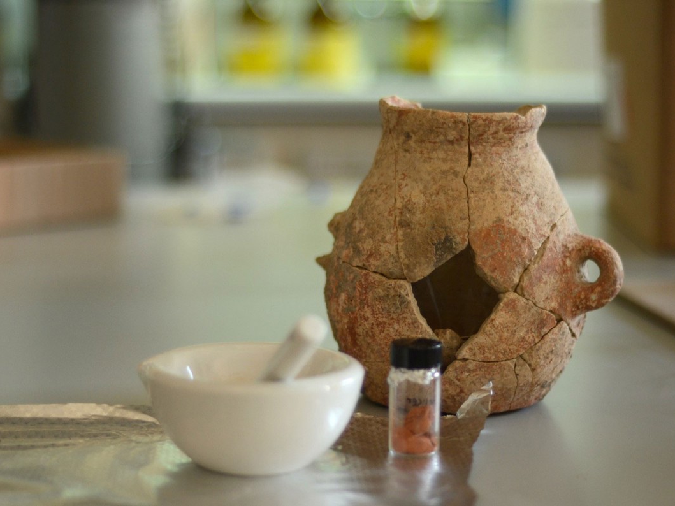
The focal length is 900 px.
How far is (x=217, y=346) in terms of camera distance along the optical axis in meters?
0.53

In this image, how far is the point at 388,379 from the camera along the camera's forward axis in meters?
0.52

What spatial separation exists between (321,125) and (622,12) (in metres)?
1.51

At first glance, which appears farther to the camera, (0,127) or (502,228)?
(0,127)

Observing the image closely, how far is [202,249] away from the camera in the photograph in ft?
4.58

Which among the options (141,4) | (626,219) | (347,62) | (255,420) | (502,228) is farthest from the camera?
(347,62)

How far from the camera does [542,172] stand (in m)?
0.59

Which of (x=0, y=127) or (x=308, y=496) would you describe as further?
(x=0, y=127)

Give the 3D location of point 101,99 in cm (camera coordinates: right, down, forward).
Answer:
(-55, -36, 210)

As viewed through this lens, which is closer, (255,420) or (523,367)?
(255,420)

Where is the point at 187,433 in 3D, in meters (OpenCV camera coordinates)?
(-0.08, 0.09, 0.47)

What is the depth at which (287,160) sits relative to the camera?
2786mm

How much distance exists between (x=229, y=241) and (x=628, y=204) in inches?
25.2

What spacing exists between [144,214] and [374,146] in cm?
121

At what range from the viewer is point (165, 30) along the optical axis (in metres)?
2.33

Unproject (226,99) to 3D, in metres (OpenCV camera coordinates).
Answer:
(-0.33, -0.46, 2.68)

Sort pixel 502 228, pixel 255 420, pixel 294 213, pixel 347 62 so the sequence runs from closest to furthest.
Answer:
pixel 255 420 < pixel 502 228 < pixel 294 213 < pixel 347 62

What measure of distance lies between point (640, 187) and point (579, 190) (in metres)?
0.85

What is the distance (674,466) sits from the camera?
1.69 feet

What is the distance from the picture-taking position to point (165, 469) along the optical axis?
49 centimetres

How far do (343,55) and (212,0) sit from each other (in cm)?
46

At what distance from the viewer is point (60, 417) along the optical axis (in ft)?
1.88

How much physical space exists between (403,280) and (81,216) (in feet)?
3.90
